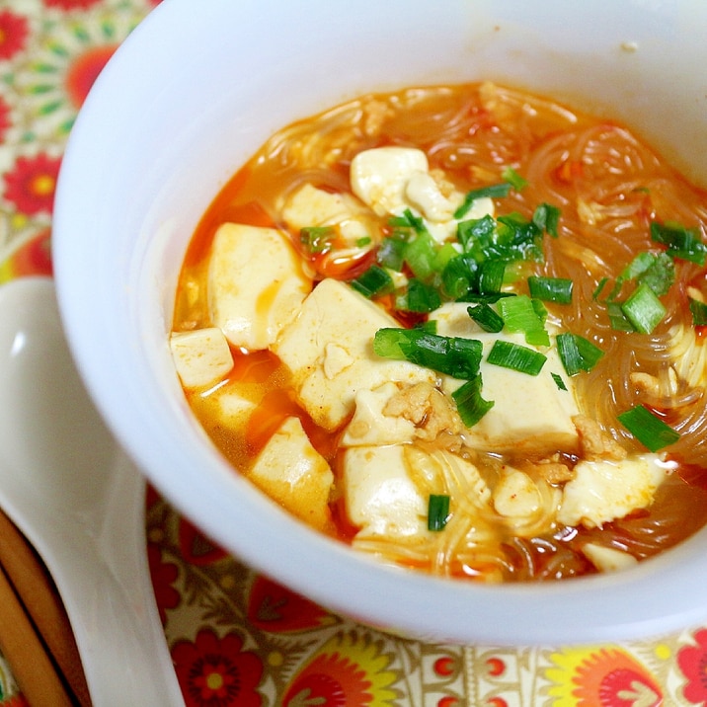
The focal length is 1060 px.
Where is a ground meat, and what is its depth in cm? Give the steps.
Pixel: (596, 440)
Endpoints: (572, 418), (618, 459)
Span in the image = √((618 − 572)² + (459 − 418)²) = 62 px
Actual span ≈ 1.2 cm
Distance = focal length × actual span / span in the image = 1060 × 1.2 / 62 = 20.5 cm
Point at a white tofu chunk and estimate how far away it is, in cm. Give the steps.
Pixel: (338, 353)
Endpoints: (322, 281), (352, 412)
Span in the image = √((352 − 322)² + (412 − 281)²) = 134 px
Actual span ≈ 2.6 cm
Distance = focal length × actual span / span in the image = 1060 × 2.6 / 134 = 20.6 cm
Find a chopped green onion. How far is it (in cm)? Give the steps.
Pixel: (431, 351)
Endpoints: (373, 339), (480, 361)
Span in the image = √((480 − 373)² + (361 − 339)²) = 109 px
Actual span ≈ 2.1 cm
Distance = focal length × actual span / span in the image = 1060 × 2.1 / 109 = 20.4 cm
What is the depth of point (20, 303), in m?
0.238
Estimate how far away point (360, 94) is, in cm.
24.0
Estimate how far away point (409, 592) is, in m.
0.152
